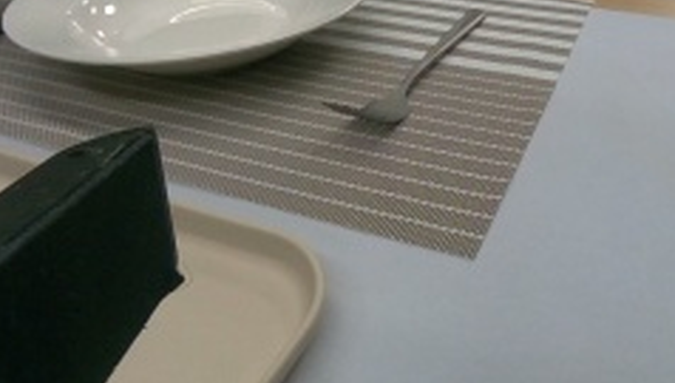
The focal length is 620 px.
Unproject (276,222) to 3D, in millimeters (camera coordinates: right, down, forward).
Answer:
(-24, 12, 260)

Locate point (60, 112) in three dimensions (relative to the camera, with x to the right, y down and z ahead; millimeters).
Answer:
(-145, -43, 350)

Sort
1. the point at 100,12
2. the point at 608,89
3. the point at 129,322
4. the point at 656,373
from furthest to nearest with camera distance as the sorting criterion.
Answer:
the point at 100,12, the point at 608,89, the point at 656,373, the point at 129,322

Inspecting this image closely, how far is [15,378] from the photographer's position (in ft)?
0.202

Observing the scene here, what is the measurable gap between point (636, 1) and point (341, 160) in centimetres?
31.4

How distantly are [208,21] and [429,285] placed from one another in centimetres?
27.2

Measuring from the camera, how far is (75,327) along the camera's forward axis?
0.228ft

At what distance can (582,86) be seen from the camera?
12.81 inches

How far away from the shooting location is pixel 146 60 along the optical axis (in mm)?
311

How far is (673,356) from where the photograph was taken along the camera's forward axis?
0.607 feet

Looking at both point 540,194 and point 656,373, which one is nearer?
point 656,373

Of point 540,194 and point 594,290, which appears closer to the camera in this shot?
point 594,290

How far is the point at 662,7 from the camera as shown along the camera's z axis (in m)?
0.442

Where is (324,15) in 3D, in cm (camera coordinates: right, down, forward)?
(-0.6, -10.1, 35.4)

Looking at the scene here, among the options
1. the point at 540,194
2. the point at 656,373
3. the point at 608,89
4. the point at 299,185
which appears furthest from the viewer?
the point at 608,89

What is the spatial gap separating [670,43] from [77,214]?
38.5 cm

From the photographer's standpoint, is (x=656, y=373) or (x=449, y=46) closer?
(x=656, y=373)

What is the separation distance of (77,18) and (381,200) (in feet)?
0.814

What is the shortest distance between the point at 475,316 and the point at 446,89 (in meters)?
0.161

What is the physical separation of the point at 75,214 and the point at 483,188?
0.215 m

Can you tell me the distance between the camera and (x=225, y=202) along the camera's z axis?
0.898 ft

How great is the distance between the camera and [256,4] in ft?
1.423

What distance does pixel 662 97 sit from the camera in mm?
308
